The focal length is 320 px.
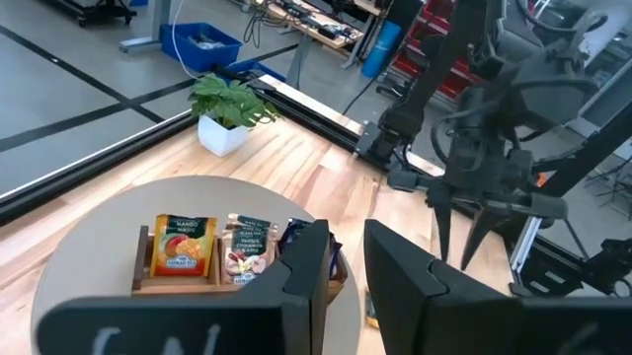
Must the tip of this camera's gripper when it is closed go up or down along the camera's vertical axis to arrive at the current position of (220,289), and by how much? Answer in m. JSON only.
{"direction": "down", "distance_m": 0.099}

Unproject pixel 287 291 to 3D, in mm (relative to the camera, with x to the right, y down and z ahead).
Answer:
(-6, 21, 61)

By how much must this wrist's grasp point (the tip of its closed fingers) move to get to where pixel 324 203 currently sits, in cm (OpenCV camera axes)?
(0.1, 2.5, 49.3)

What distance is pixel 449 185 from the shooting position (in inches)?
14.21

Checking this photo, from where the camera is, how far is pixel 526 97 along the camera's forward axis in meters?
0.284

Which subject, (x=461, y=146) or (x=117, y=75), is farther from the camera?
(x=117, y=75)

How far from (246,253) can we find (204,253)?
0.050 m

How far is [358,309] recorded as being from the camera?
45.3cm

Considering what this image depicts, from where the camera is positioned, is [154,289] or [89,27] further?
[89,27]

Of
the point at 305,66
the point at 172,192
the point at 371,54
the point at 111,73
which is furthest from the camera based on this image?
the point at 371,54

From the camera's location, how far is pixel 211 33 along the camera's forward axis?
9.570 feet

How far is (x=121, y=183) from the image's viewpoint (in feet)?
1.492

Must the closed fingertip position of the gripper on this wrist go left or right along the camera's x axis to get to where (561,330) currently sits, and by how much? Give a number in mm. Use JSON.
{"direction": "right", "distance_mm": 16}

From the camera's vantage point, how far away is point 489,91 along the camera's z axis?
330 mm

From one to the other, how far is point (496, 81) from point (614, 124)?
1.544 ft

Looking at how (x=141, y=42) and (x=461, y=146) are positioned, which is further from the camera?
(x=141, y=42)

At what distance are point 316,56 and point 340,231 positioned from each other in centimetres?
392.4

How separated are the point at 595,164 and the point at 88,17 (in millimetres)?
3199

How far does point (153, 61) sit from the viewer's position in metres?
2.469

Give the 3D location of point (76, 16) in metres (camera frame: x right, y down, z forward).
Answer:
(-1.857, -1.261, 2.426)

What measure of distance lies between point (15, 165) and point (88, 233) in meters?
1.422

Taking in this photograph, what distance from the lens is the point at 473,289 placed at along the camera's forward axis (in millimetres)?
62

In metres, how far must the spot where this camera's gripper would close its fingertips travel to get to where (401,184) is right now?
0.283

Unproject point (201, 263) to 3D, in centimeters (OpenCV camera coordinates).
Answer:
(-14.0, 10.0, 38.2)

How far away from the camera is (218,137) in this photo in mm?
557

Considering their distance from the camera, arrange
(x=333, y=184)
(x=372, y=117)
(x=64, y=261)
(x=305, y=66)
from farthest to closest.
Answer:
(x=305, y=66) > (x=372, y=117) > (x=333, y=184) > (x=64, y=261)

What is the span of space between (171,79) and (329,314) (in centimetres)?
243.5
